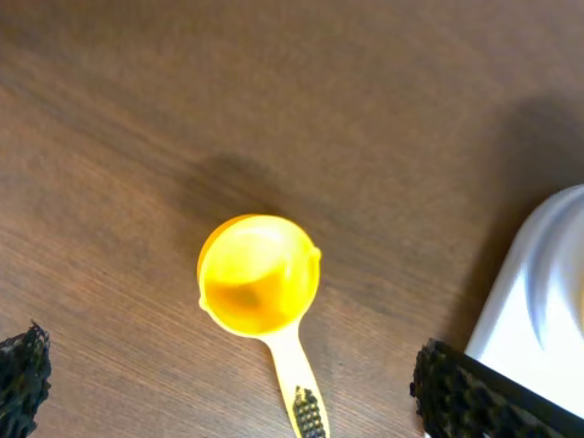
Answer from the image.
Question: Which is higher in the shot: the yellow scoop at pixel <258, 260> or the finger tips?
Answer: the yellow scoop at pixel <258, 260>

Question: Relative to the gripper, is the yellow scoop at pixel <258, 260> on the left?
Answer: no

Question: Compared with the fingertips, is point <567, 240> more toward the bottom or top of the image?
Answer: top

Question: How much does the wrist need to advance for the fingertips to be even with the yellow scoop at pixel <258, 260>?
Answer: 0.126 meters

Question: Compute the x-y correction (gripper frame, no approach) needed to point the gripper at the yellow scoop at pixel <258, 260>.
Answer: 0.012 meters right / 0.051 meters down

